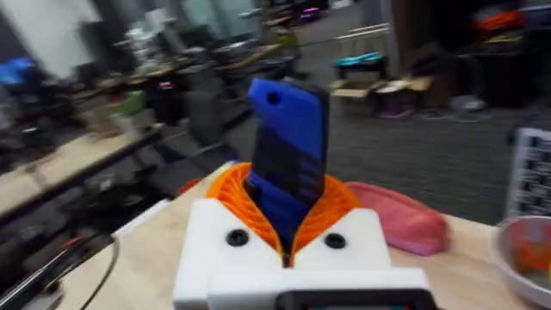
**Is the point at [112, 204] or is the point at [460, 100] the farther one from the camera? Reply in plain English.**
The point at [460, 100] sits farther back.

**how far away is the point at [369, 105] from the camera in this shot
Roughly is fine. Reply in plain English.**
About 11ft from the camera.

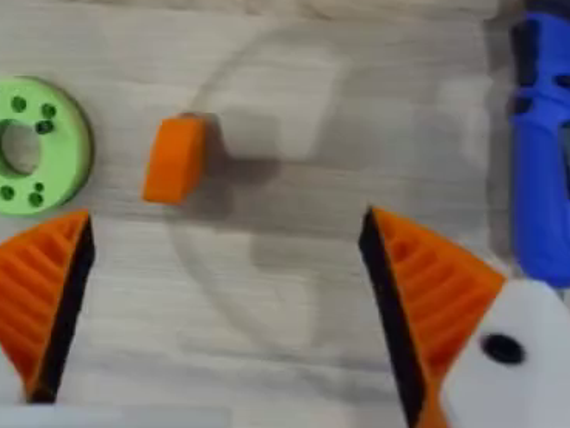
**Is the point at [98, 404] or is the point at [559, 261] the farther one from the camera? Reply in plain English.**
The point at [98, 404] sits farther back.

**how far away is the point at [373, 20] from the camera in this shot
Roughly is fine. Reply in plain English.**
About 1ft from the camera.

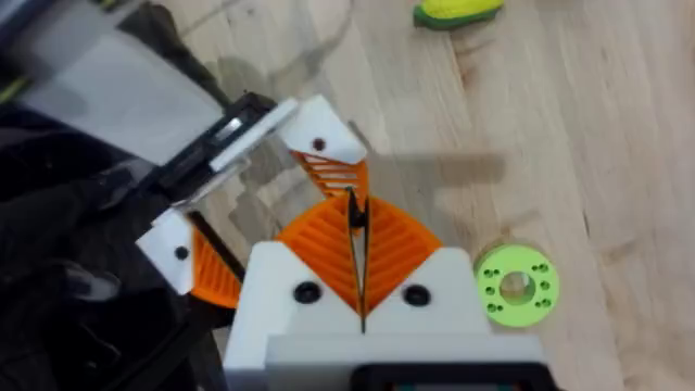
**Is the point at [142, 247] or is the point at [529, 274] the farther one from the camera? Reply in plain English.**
The point at [529, 274] sits farther back.

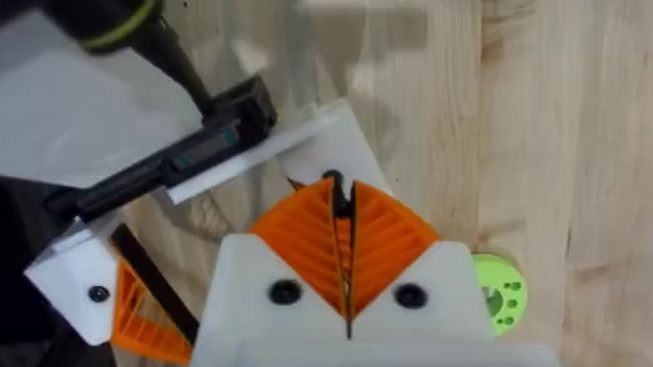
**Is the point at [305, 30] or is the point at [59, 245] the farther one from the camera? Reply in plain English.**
The point at [305, 30] sits farther back.

